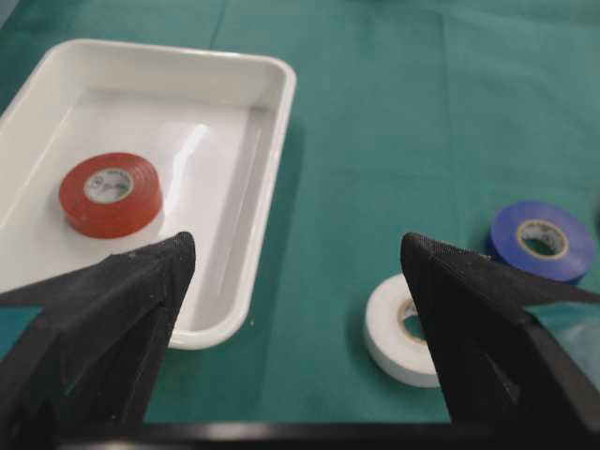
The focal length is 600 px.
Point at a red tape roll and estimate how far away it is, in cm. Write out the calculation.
Pixel: (111, 197)
Opposite edges: (61, 205), (160, 185)
Apparent size = sqrt((160 - 61)^2 + (205 - 185)^2) = 101 px
Real size ≈ 7.2 cm
Depth = focal length * real size / apparent size = 600 * 7.2 / 101 = 42.8 cm
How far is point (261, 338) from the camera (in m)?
0.396
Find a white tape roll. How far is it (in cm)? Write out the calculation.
Pixel: (398, 352)
Opposite edges: (378, 288), (409, 383)
Apparent size = sqrt((409 - 378)^2 + (383 - 288)^2) = 100 px
Real size ≈ 6.5 cm
Depth = focal length * real size / apparent size = 600 * 6.5 / 100 = 39.0 cm
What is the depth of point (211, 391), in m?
0.372
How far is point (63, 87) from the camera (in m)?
0.535
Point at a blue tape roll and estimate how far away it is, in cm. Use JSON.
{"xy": [523, 222], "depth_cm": 44.4}
